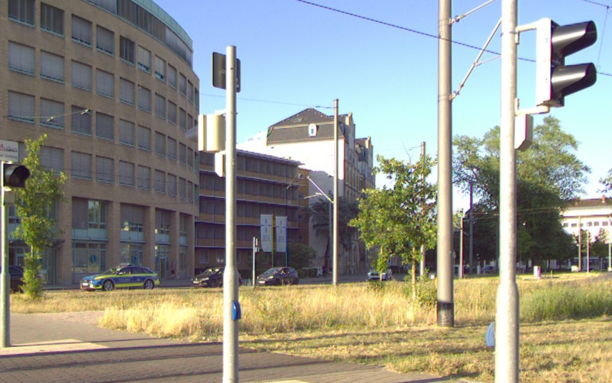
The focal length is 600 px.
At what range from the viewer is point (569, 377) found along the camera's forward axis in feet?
26.7

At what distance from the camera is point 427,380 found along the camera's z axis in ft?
24.9

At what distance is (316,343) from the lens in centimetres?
1064

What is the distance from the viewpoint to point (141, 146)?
54.6 meters

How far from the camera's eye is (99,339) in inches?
395

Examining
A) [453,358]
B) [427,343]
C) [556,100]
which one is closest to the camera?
[556,100]

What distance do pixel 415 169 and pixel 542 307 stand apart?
5200 mm

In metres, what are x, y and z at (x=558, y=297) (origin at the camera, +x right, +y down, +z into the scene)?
(7.14, 3.00, 18.54)

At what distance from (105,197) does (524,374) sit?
4643cm

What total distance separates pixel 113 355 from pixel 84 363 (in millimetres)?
956

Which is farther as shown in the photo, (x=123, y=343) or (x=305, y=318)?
(x=305, y=318)

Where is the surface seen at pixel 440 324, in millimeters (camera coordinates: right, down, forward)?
(3079, 2995, 14489)

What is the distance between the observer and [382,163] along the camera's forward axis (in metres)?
19.5

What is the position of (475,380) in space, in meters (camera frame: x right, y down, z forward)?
(2.08, 2.27, 7.70)

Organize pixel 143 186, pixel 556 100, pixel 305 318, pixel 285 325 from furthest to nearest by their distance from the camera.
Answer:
pixel 143 186 → pixel 305 318 → pixel 285 325 → pixel 556 100

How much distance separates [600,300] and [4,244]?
37.0m

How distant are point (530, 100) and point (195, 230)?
239 ft

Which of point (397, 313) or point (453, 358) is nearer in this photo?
point (453, 358)

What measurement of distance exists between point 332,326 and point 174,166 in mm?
50090

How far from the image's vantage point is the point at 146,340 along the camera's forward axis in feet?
33.2

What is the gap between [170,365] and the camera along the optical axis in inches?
315

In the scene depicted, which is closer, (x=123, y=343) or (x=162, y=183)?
(x=123, y=343)

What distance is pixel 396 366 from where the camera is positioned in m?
8.30
